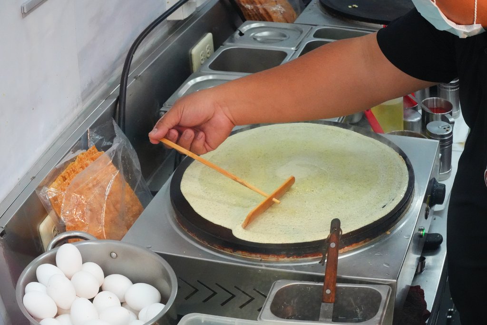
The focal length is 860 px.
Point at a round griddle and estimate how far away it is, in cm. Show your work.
Pixel: (282, 249)
Edge pixels: (183, 228), (409, 202)
Span in the image = √((409 − 183)² + (228 − 202)²) = 227 px
Actual span ≈ 34.1 cm
Depth = focal length × actual span ÷ span in the image = 860 × 34.1 ÷ 227 = 129.2 cm
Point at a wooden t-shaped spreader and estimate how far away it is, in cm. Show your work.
Pixel: (232, 177)
Edge pixels: (159, 139), (280, 202)
Span in the image = √((280 − 159)² + (202 − 139)²) = 136 px
Actual span ≈ 21.4 cm
Depth = focal length × actual span ÷ span in the image = 860 × 21.4 ÷ 136 = 135.3 cm
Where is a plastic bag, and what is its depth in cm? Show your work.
Pixel: (98, 186)
Edge pixels: (70, 230), (127, 139)
Span in the image = √((127 − 70)² + (230 − 139)²) = 107 px
Actual span ≈ 18.2 cm
Depth = focal length × actual span ÷ span in the image = 860 × 18.2 ÷ 107 = 146.3 cm
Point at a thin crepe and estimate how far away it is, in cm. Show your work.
Pixel: (317, 185)
Edge pixels: (180, 187), (406, 175)
Span in the image = √((406 − 180)² + (187 − 175)²) = 226 px
Actual span ≈ 36.7 cm
Depth = focal length × actual span ÷ span in the image = 860 × 36.7 ÷ 226 = 139.7 cm
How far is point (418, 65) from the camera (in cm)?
142.9
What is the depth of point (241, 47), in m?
2.025
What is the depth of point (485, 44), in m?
1.343
